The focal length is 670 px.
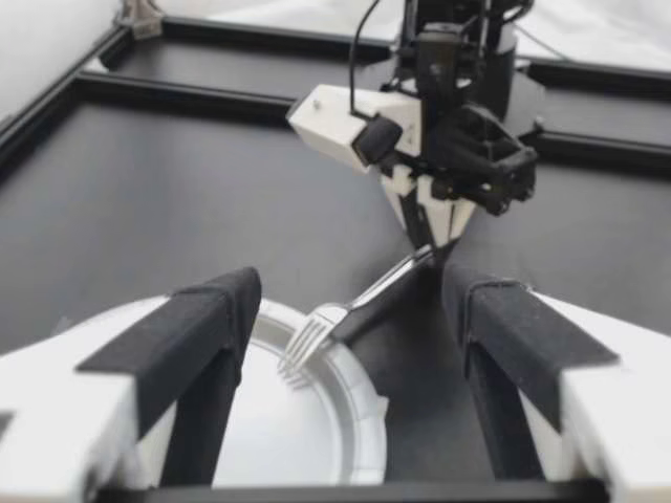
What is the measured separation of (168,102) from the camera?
28.32 inches

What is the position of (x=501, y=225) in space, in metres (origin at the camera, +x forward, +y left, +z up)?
(0.573, -0.124, 0.019)

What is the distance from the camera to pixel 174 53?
0.808 meters

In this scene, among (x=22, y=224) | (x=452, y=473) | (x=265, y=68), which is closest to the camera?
(x=452, y=473)

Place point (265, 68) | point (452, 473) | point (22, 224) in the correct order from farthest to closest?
point (265, 68), point (22, 224), point (452, 473)

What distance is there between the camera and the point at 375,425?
42.0 cm

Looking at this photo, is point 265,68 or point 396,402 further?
point 265,68

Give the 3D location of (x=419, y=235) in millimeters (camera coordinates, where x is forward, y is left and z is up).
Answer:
(529, -50, 10)

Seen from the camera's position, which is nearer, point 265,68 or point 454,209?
point 454,209

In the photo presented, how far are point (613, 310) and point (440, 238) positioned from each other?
0.464 feet

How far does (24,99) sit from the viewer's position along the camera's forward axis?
0.715 metres

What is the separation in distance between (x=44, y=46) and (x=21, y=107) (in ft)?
0.313

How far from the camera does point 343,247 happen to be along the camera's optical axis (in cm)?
55.2

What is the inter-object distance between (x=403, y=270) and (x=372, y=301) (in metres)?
0.037

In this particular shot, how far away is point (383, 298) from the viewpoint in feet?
1.676

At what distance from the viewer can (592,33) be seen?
85.5cm

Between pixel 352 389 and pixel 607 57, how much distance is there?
22.84 inches

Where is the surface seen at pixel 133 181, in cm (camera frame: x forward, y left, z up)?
(61.2, 20.4, 6.0)

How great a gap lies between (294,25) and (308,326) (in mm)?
538

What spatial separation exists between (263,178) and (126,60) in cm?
30.4

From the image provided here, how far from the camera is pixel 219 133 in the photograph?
2.206 feet

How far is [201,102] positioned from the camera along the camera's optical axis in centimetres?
71.4

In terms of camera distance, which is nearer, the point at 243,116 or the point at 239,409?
the point at 239,409
